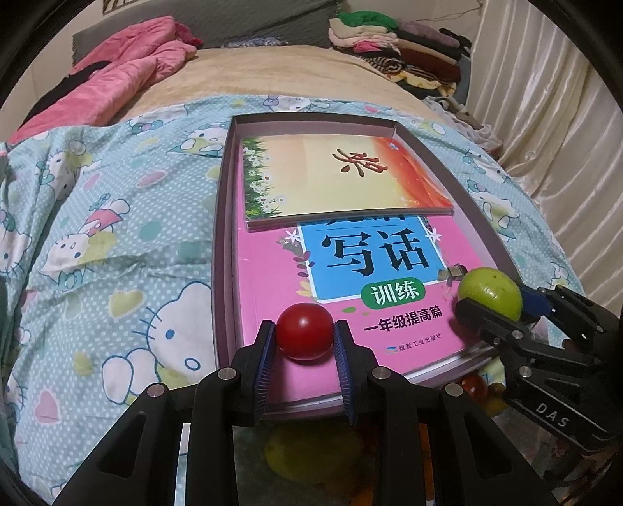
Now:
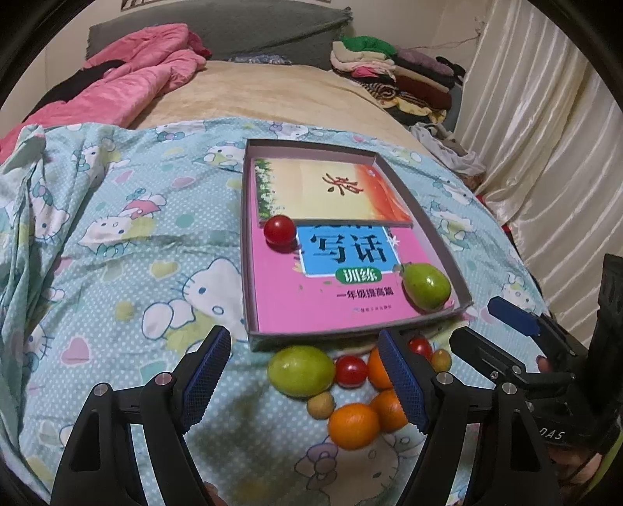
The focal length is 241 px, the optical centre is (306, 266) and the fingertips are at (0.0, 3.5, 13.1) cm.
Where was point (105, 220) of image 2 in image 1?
[65, 239]
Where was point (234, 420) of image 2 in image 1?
out of view
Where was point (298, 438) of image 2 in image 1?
out of view
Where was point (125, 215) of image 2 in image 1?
[84, 232]
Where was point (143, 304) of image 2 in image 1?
[99, 358]
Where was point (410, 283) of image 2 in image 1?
[465, 297]
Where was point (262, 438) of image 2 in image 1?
out of view
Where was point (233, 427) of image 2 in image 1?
out of view
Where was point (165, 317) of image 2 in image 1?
[124, 376]
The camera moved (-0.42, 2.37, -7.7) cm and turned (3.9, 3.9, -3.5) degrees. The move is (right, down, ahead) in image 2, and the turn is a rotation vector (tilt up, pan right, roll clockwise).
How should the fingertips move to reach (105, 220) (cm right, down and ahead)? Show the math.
Match in image 1: (65, 239)
Lens distortion: too large to triangulate
Depth ≈ 20.3 cm
Right of the camera ≈ -23.4 cm
Down from the camera ≈ -5.4 cm
Offset = (right, down, depth) − fingertips = (-23.4, -5.4, 20.3) − (0.0, 3.5, 13.1) = (-23.4, -8.9, 7.2) cm
Is that point where the fingertips would close? no
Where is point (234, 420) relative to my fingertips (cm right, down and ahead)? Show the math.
Match in image 1: out of view, so can't triangulate
Depth ≈ 13.4 cm
Right of the camera ≈ -4.9 cm
Down from the camera ≈ 10.5 cm
Offset = (right, down, depth) − fingertips = (-4.9, 10.5, 13.4) − (0.0, 3.5, 13.1) = (-4.9, 7.0, 0.3) cm
Is that point where the fingertips would close? no
